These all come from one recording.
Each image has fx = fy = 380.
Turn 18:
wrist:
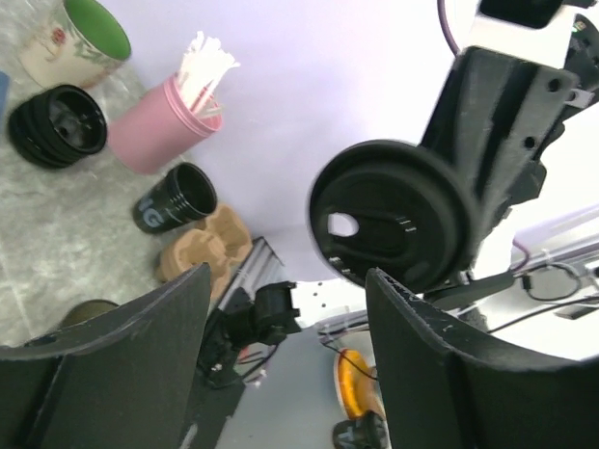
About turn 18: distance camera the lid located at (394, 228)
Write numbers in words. eighteen centimetres
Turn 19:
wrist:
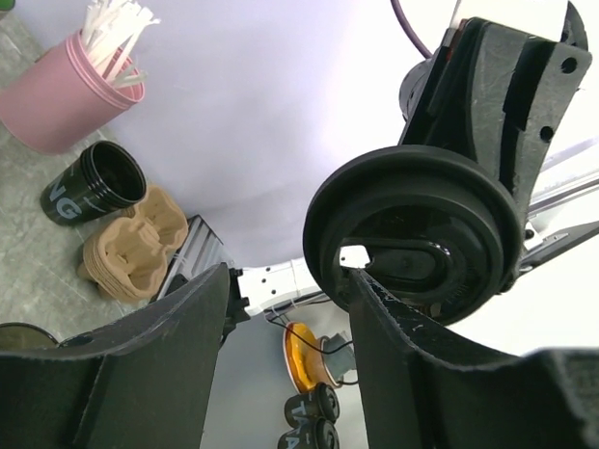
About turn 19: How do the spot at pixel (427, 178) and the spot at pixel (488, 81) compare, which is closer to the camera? the spot at pixel (427, 178)
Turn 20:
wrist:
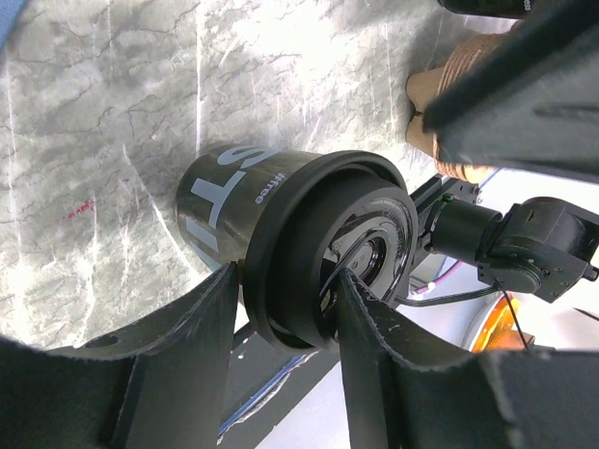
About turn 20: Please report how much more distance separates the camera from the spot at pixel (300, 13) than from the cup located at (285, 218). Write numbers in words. nine centimetres
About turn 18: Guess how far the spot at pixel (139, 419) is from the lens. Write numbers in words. nine centimetres
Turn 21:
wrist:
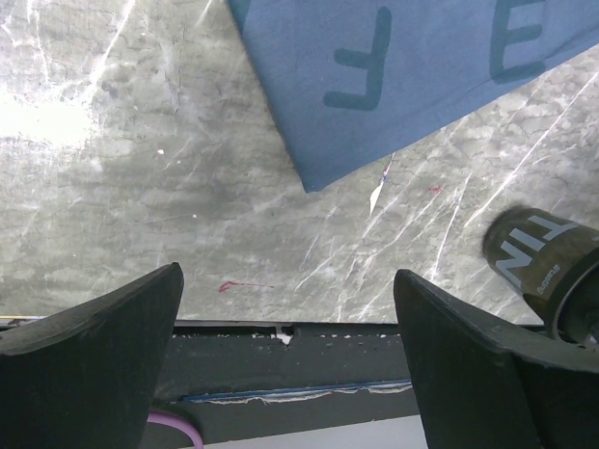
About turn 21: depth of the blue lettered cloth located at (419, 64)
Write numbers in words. twenty-three centimetres
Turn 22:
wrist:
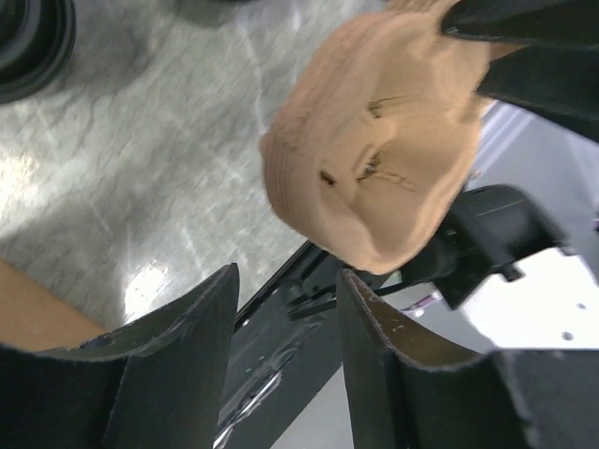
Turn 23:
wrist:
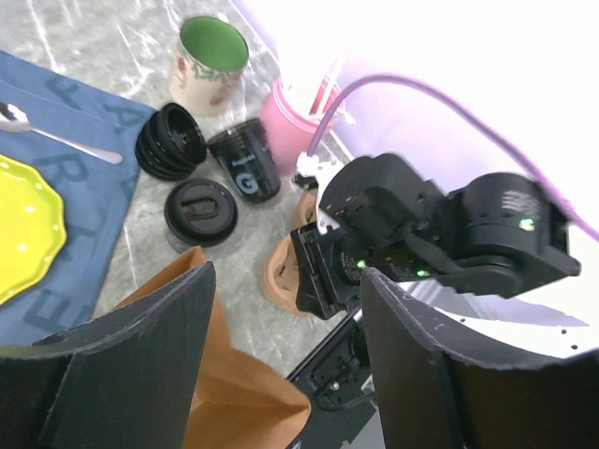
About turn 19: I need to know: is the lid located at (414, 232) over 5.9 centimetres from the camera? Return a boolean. true
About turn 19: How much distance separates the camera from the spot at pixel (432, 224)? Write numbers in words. fourteen centimetres
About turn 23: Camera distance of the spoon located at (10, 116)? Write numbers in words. forty-eight centimetres
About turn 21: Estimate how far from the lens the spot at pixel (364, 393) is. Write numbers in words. thirty-seven centimetres
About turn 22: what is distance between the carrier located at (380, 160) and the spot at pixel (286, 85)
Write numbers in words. fourteen centimetres
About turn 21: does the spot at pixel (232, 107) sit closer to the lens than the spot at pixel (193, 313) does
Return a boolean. true
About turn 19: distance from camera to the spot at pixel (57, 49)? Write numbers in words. forty-seven centimetres
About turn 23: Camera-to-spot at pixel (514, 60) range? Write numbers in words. fifty-one centimetres
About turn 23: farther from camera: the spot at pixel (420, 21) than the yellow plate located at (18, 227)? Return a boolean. true
